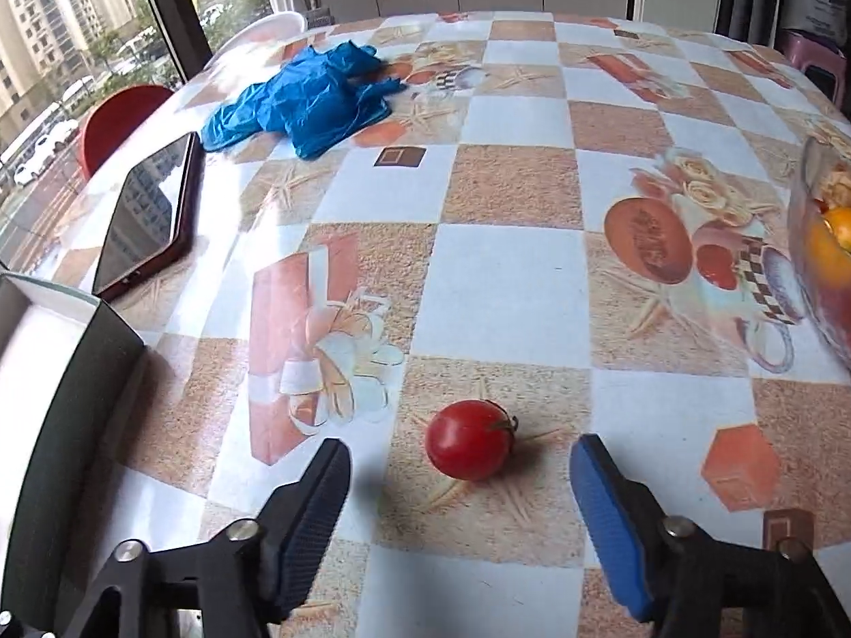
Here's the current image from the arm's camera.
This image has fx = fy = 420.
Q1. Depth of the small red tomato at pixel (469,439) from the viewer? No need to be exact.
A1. 11cm

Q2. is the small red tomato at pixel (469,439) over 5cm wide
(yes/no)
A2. no

